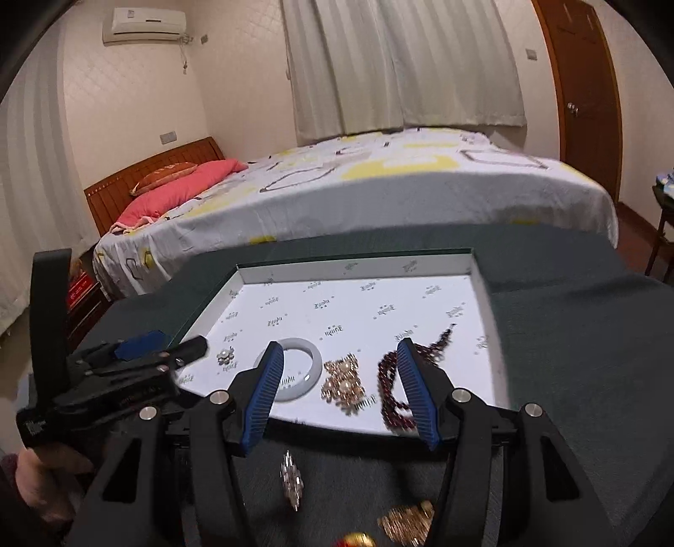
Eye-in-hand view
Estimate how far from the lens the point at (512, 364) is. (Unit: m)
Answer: 0.178 metres.
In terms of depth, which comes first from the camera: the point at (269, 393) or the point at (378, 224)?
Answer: The point at (269, 393).
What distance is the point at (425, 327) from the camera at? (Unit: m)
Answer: 0.239 metres.
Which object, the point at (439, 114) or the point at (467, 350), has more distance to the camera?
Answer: The point at (439, 114).
